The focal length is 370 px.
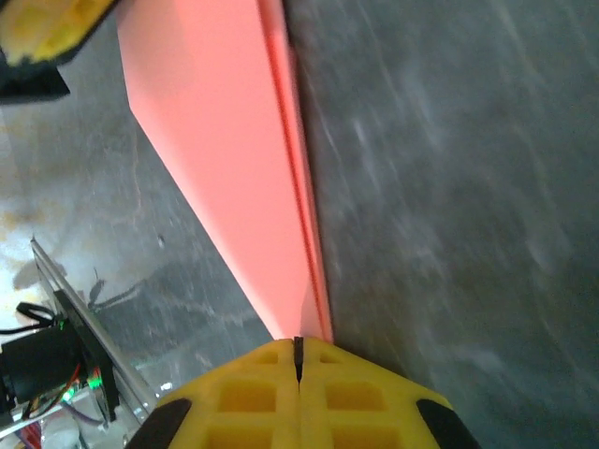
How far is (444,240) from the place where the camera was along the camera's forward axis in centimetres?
6.1

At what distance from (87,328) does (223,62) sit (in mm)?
347

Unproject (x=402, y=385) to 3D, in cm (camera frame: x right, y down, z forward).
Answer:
(1.9, 3.1, 6.8)

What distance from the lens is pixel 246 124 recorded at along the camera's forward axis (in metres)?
0.092

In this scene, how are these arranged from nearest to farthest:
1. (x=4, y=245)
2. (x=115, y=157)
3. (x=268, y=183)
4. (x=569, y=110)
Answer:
1. (x=569, y=110)
2. (x=268, y=183)
3. (x=115, y=157)
4. (x=4, y=245)

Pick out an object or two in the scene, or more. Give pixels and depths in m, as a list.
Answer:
- paper [235, 159]: 0.100 m

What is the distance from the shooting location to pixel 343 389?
7.2 cm

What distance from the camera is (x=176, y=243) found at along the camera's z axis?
0.479 ft

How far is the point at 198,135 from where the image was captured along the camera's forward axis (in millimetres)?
112

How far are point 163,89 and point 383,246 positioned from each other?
9.5 centimetres

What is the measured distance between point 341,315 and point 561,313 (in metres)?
0.044

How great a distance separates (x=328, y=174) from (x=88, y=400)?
487mm

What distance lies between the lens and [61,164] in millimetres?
281

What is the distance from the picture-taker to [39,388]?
1.117 ft

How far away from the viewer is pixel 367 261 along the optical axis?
74 millimetres

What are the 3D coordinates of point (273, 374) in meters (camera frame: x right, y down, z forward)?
(-0.006, 0.031, 0.073)

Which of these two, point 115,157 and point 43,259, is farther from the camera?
point 43,259

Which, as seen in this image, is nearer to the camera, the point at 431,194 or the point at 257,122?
the point at 431,194
